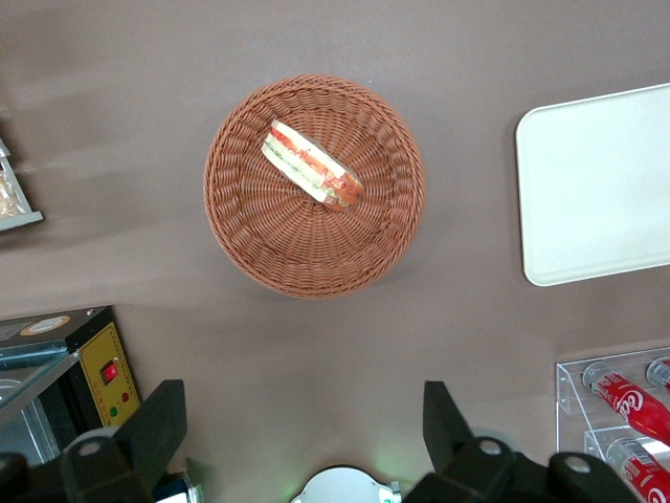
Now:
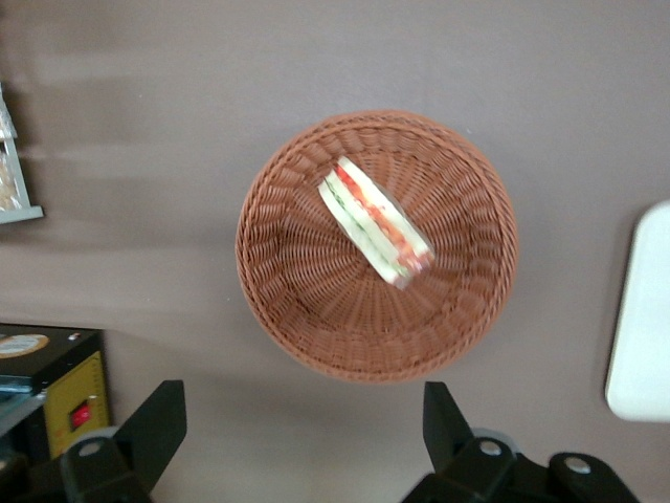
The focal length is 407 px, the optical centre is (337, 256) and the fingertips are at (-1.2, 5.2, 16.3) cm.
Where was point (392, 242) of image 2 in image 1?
[318, 173]
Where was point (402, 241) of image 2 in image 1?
[325, 170]
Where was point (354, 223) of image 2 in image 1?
[290, 167]
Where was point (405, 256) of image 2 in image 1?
[330, 180]
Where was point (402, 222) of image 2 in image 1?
[324, 157]
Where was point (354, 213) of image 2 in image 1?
[289, 159]
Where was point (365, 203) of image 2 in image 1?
[296, 150]
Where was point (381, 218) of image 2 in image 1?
[308, 157]
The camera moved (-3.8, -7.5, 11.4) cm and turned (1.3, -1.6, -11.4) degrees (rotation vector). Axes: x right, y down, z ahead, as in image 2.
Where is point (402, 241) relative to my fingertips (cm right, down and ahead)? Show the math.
In image 1: (325, 170)
Lens distortion: small
With the camera's turn undone = (325, 170) rotated by (-1.3, 1.6, 11.4) degrees = (353, 180)
Disparity in y = 180 - 241 = -61 px
Pixels from centre = 180 - 256 = -76 px
Depth = (focal length × move down - pixels from centre × move ahead) / disparity = (407 × (-7.5) - (-76) × 11.4) / (-61) = (-3052.5 - (-866.4)) / (-61) = -2186.1 / (-61) = 35.8 cm
Right of the camera = (x - centre x) × depth / focal length = (402 - 337) × 35.8 / 407 = 5.7 cm
Down from the camera = (y - centre y) × depth / focal length = (241 - 256) × 35.8 / 407 = -1.3 cm
From the fingertips = (right, down, depth) - fingertips = (5.7, -1.3, 35.8) - (-1.2, 5.2, 16.3) = (6.9, -6.5, 19.5) cm
Between the fingers? no
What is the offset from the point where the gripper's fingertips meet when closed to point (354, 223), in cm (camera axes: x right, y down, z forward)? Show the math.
In image 1: (290, 167)
Lens distortion: small
With the camera's turn undone = (290, 167) rotated by (-1.3, 1.6, 11.4) degrees = (319, 170)
Disparity in y = 170 - 223 = -53 px
Pixels from centre = 170 - 256 = -86 px
Depth = (focal length × move down - pixels from centre × move ahead) / disparity = (407 × (-7.5) - (-86) × 11.4) / (-53) = (-3052.5 - (-980.4)) / (-53) = -2072.1 / (-53) = 39.1 cm
Right of the camera = (x - centre x) × depth / focal length = (354 - 337) × 39.1 / 407 = 1.6 cm
Down from the camera = (y - centre y) × depth / focal length = (223 - 256) × 39.1 / 407 = -3.2 cm
From the fingertips = (right, down, depth) - fingertips = (1.6, -3.2, 39.1) - (-1.2, 5.2, 16.3) = (2.8, -8.4, 22.8) cm
Between the fingers? no
